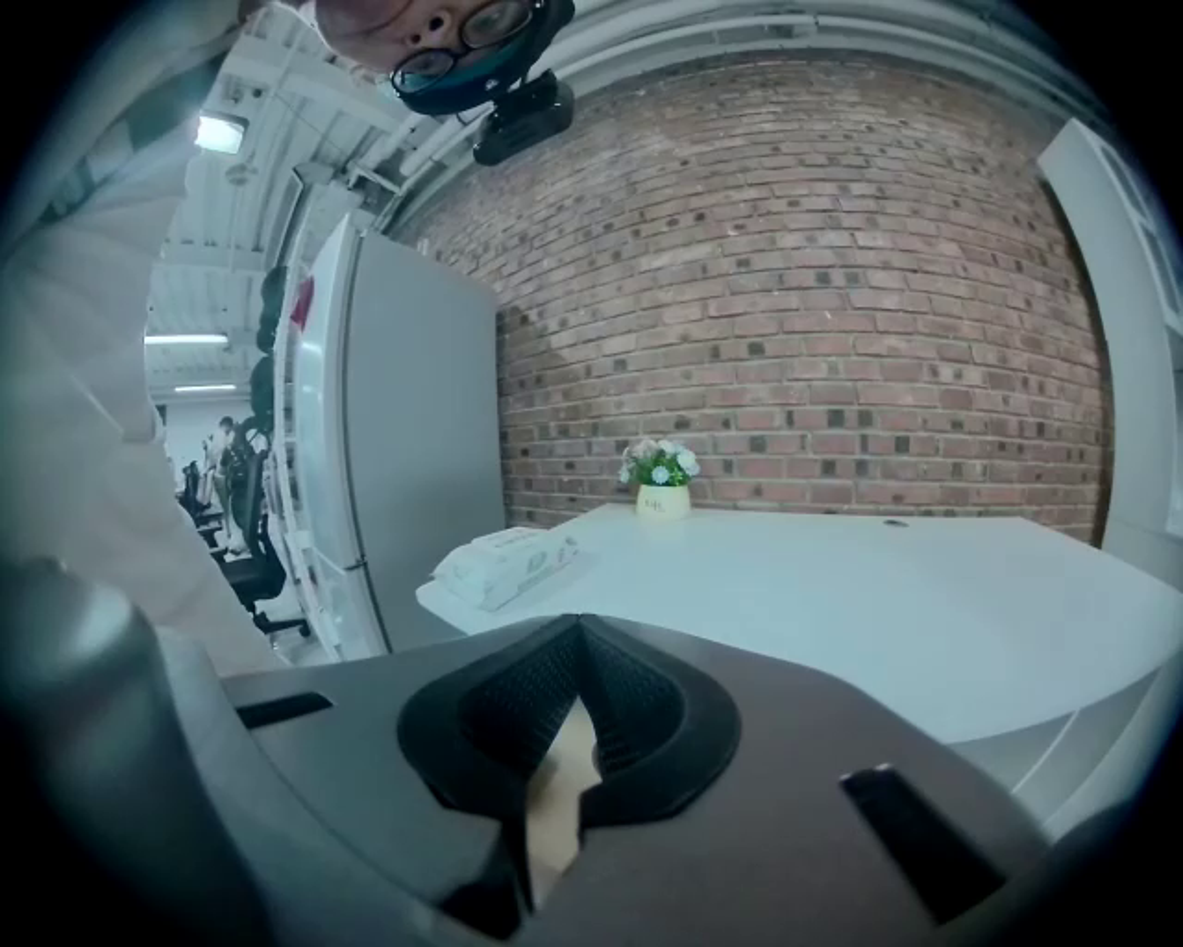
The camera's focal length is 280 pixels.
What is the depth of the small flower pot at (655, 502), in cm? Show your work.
True size ≈ 12.0 cm
Edge pixels: (636, 502), (690, 504)
Apparent size = √((690 - 636)² + (504 - 502)²) = 54 px
Distance from the camera = focal length × true size / apparent size = 280 × 12.0 / 54 = 62.2 cm
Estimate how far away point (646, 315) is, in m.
0.684
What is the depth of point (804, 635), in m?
0.202
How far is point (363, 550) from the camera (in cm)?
51.0
